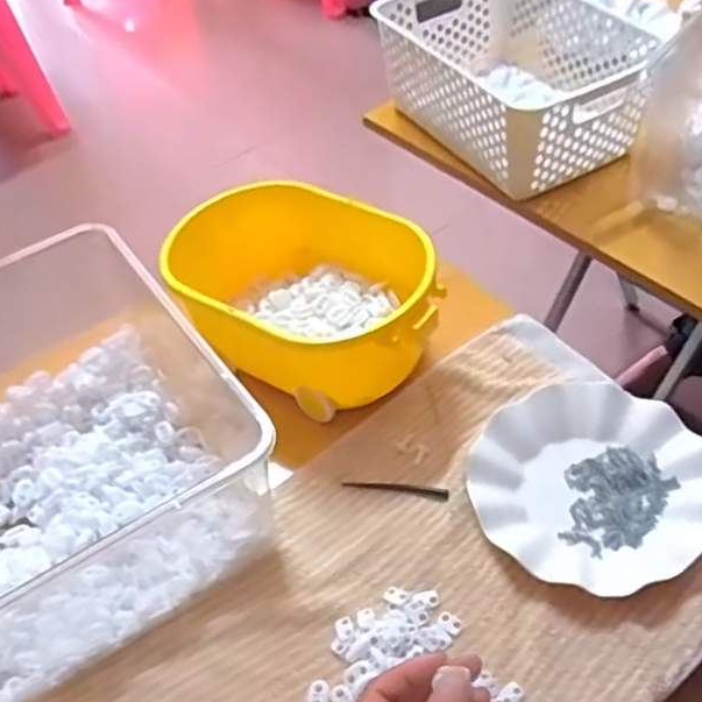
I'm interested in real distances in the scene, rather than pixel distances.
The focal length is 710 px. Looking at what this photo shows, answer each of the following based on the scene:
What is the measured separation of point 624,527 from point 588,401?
0.118 meters

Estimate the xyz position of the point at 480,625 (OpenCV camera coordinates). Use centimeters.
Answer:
(9.1, 19.4, 46.3)

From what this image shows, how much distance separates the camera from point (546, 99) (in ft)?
3.041

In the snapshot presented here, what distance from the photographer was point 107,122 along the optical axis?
230.1 cm

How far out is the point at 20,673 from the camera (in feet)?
1.515

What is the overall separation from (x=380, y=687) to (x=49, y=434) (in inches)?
15.01

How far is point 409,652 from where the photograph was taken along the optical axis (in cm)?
45.5

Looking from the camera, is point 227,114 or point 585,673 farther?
point 227,114

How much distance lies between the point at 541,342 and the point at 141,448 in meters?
0.364

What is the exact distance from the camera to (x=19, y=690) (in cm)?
45.3

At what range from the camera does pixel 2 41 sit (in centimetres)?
196.6

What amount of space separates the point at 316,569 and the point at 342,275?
298 millimetres

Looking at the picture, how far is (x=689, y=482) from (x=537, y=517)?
12.0cm

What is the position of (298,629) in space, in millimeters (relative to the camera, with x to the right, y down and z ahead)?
(-37, 199, 477)

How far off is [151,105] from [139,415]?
1.987 metres

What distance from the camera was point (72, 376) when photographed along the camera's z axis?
633mm

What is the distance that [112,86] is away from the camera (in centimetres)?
238.7

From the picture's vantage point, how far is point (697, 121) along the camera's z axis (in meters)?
0.820

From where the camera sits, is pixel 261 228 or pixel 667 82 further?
pixel 667 82

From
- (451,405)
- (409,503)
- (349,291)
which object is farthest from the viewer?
(349,291)

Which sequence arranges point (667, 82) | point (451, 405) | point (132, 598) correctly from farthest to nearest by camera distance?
point (667, 82)
point (451, 405)
point (132, 598)

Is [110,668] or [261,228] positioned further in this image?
[261,228]

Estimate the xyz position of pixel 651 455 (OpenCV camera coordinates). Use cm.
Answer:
(23.8, 8.4, 53.6)
